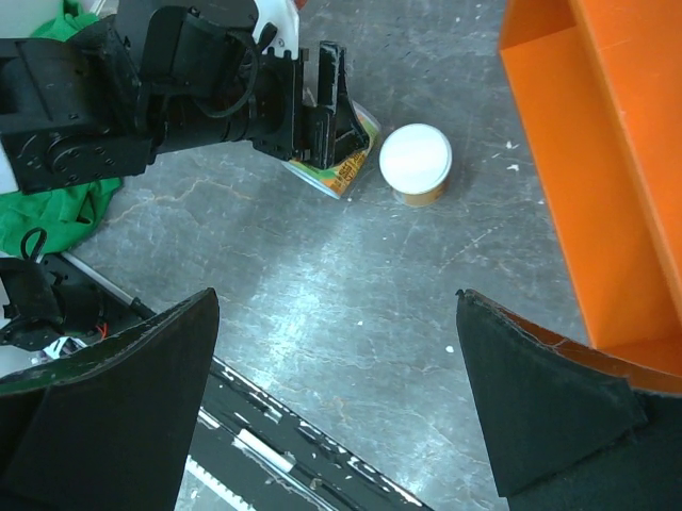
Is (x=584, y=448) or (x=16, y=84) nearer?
(x=584, y=448)

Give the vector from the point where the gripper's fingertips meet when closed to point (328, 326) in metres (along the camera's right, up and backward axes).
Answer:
(-0.012, -0.061, -0.314)

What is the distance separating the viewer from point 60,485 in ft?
0.225

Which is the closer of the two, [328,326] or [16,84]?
[16,84]

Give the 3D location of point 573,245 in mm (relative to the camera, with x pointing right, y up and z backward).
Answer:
(229, 11, -406)

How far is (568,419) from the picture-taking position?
0.253 feet

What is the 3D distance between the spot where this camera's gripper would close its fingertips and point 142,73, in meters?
0.185

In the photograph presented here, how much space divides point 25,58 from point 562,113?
0.446 metres

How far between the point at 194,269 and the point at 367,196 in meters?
0.228

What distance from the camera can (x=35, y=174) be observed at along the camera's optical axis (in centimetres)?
23.5

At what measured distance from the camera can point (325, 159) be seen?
35.3 centimetres

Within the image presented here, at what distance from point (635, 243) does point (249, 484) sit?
0.472 m

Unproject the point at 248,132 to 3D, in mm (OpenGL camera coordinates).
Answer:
(-72, 98, -326)

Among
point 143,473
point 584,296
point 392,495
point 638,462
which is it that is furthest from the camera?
point 392,495

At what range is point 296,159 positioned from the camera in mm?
361

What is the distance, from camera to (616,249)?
397mm

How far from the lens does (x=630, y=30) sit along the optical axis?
0.248 metres

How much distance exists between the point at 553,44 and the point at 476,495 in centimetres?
46.9

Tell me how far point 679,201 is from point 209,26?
27.9cm

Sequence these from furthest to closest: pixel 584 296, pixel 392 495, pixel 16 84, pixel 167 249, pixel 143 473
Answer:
pixel 167 249 > pixel 392 495 > pixel 584 296 > pixel 16 84 > pixel 143 473

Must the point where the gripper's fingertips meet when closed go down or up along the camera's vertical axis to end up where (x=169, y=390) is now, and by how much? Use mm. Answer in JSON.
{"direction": "down", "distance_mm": 18}

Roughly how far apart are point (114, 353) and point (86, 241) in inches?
21.36

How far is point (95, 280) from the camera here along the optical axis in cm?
53.8

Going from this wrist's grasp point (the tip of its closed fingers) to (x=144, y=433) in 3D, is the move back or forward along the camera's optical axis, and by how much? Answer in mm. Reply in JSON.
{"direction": "back", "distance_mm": 56}

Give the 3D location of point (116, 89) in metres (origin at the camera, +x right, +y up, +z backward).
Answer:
(-0.140, 0.105, -0.258)

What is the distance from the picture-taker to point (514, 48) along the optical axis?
43.9 cm
